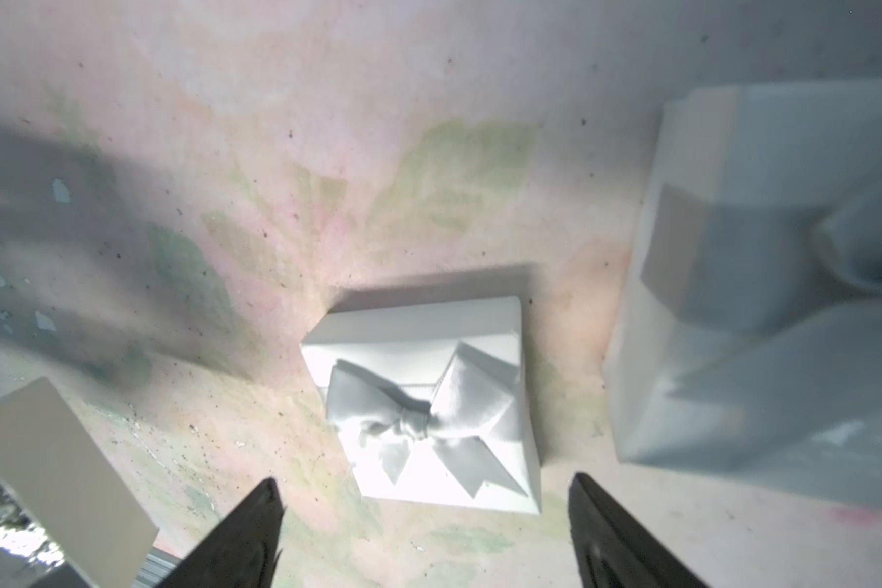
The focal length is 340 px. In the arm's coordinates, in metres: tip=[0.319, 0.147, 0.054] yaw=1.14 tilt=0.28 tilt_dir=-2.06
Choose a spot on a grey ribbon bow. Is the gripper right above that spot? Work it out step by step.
Grey ribbon bow: at (474, 402)
Spot straight below the gripper: (434, 436)
Gap right in the image ≈ 0.012 m
Gap up in the image ≈ 0.015 m
Image right, in the arm's axes = (cos(yaw), sin(yaw)) = (cos(1.14), sin(1.14)) = (0.418, 0.909)
Image up, in the arm's axes = (-sin(yaw), cos(yaw)) = (-0.909, 0.418)
Move = gap right × image right + gap up × image up = 0.012 × (0.418, 0.909) + 0.015 × (-0.909, 0.418) = (-0.009, 0.017) m
Goal = tip + move = (0.319, 0.147) + (-0.009, 0.017) = (0.310, 0.164) m
Distance to move = √((-0.009)² + 0.017²) = 0.019 m
Lined up (within 0.02 m)? 0.019 < 0.02, so yes
